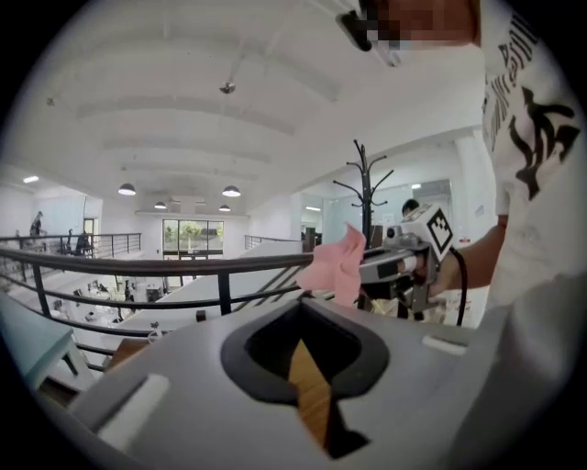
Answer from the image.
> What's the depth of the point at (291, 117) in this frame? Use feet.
Relative to the camera, the point at (291, 117) sits at a depth of 8 feet.
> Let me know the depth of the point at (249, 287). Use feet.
Along the camera's viewing axis, the point at (249, 287) is 7 feet out.
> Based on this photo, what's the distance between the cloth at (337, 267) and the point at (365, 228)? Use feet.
The cloth at (337, 267) and the point at (365, 228) are 2 feet apart.
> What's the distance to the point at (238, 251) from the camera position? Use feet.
The distance between the lens and the point at (238, 251) is 22 feet.
